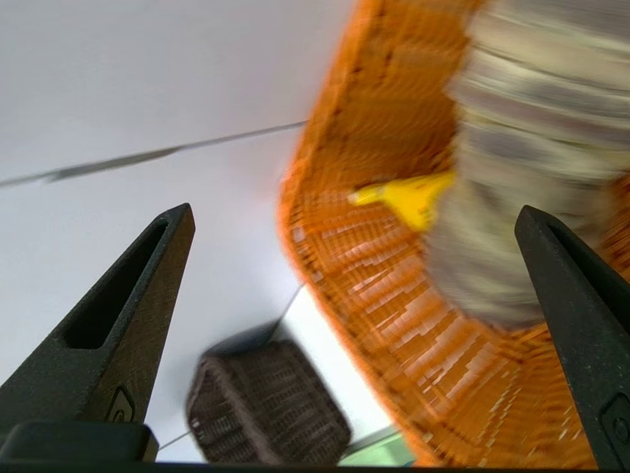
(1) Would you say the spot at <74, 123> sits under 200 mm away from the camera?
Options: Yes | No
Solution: Yes
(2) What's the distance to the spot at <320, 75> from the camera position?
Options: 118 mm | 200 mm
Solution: 200 mm
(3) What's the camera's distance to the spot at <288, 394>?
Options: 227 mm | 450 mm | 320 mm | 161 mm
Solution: 450 mm
